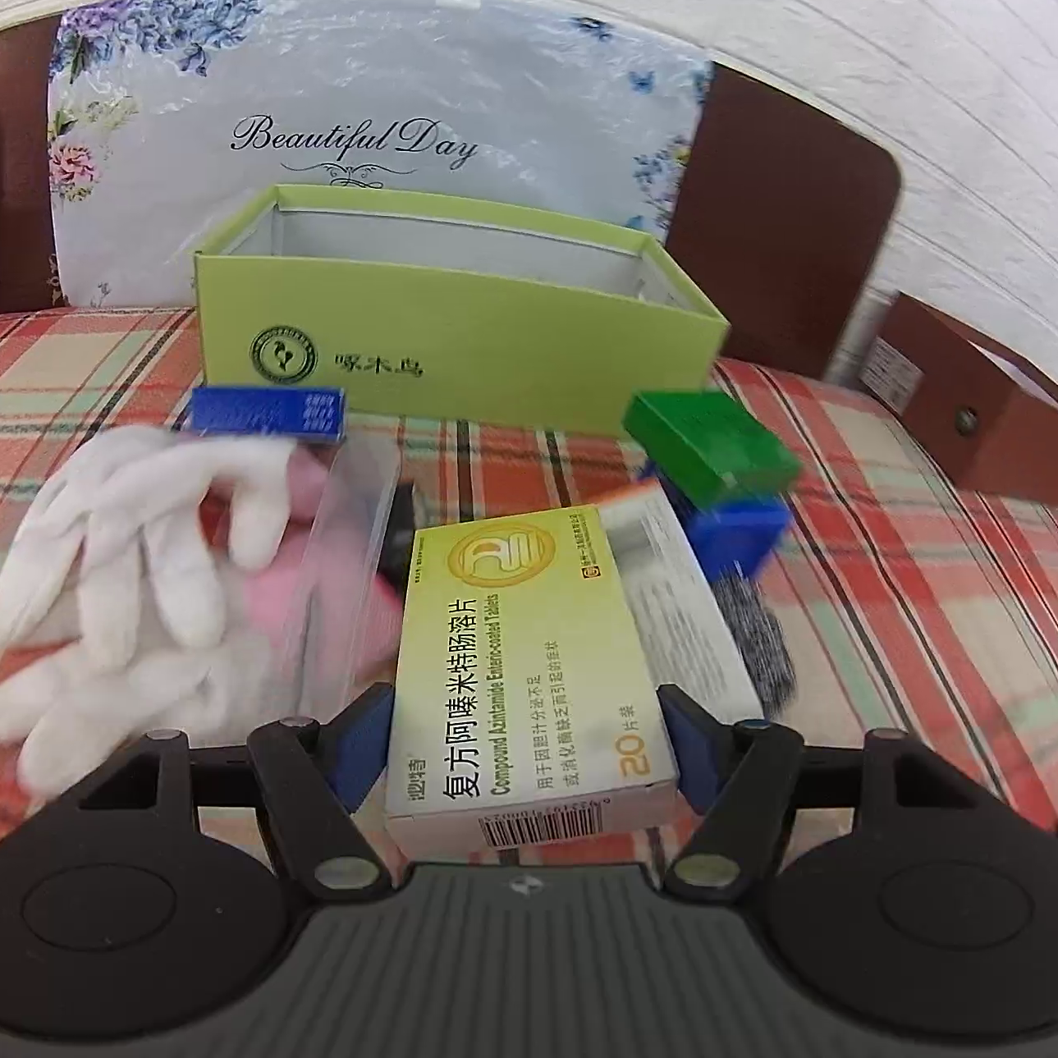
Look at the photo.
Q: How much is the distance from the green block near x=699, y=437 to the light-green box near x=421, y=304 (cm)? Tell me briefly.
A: Close to 14.7cm.
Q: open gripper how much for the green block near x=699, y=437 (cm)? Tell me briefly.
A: Roughly 6.5cm.
